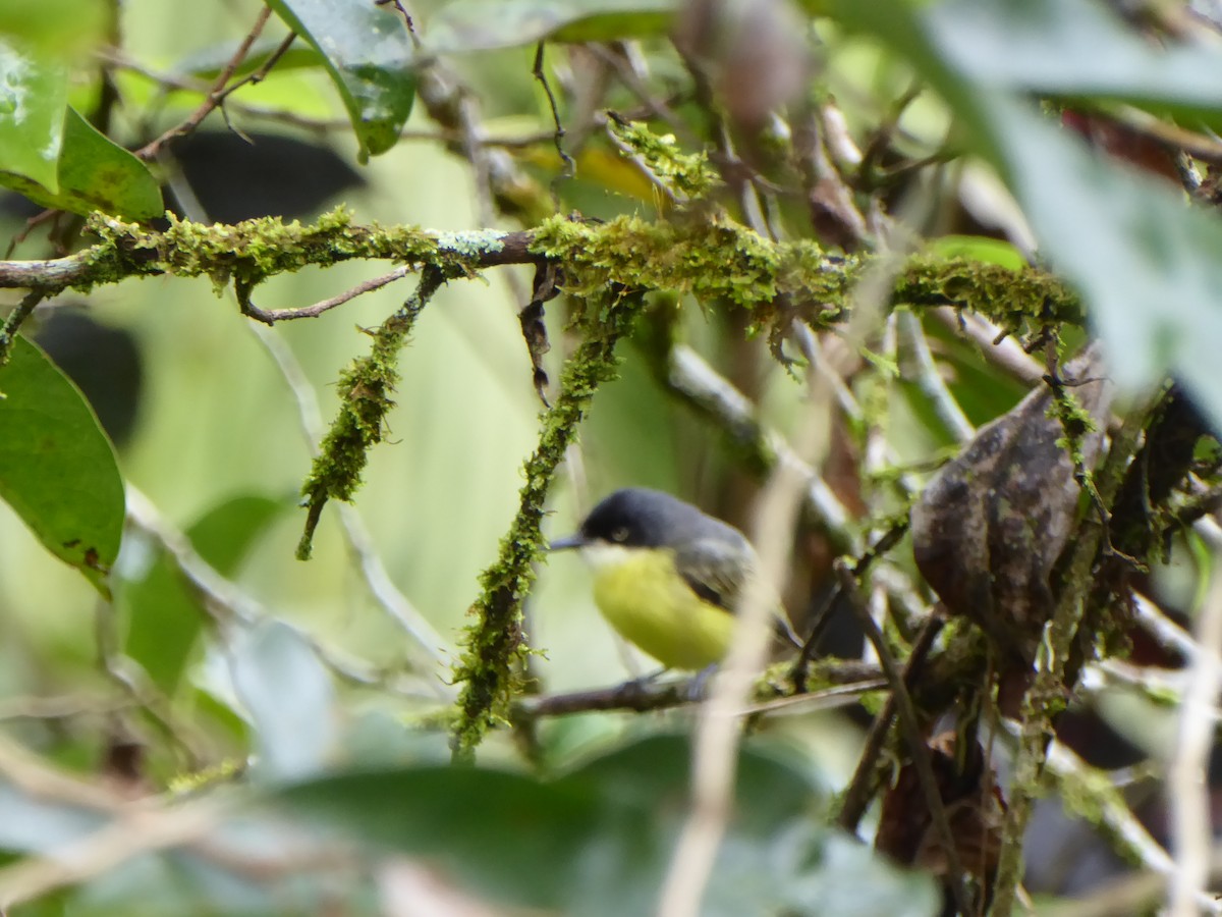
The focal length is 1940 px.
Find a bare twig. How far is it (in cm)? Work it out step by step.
Pixel: (353, 519)
Edges: (262, 328), (445, 695)
Span in pixels = √((445 − 262)² + (695 − 328)²) = 410 px
True span ≈ 12.8 cm
Depth = focal length × true span ÷ span in pixels = 1940 × 12.8 ÷ 410 = 60.6 cm
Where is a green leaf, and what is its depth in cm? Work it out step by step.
Pixel: (175, 599)
Edges: (135, 660), (251, 496)
Span in pixels = √((251 − 135)² + (660 − 496)²) = 201 px
True span ≈ 6.1 cm
Depth = focal length × true span ÷ span in pixels = 1940 × 6.1 ÷ 201 = 58.9 cm
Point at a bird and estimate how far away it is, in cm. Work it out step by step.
Pixel: (666, 575)
Edges: (593, 508), (798, 643)
Span in pixels = √((798 − 593)² + (643 − 508)²) = 245 px
True span ≈ 8.8 cm
Depth = focal length × true span ÷ span in pixels = 1940 × 8.8 ÷ 245 = 69.7 cm
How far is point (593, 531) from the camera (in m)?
0.71
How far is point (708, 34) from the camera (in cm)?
29.8
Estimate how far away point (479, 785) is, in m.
0.32
